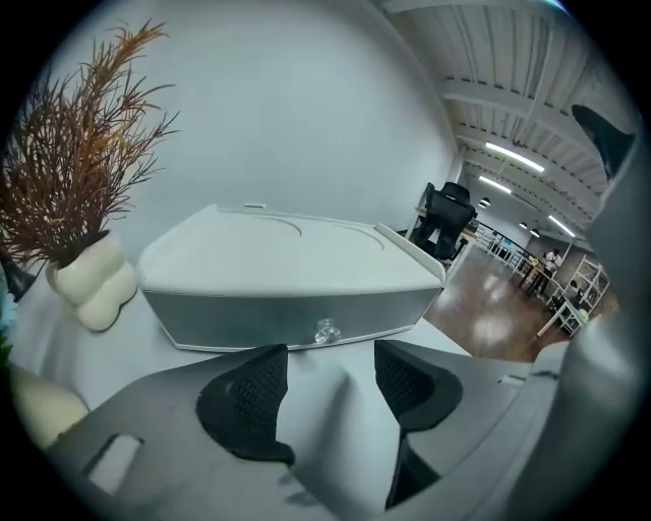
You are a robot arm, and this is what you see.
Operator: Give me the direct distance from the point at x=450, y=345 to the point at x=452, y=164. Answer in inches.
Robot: around 190 inches
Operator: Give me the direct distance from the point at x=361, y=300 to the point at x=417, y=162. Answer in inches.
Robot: around 107 inches
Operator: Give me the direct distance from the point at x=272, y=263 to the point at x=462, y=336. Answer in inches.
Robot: around 73 inches
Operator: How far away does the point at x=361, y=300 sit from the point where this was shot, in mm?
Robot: around 103 millimetres
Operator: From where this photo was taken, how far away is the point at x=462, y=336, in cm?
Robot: around 112 centimetres
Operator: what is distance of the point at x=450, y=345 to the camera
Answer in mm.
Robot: around 150 millimetres
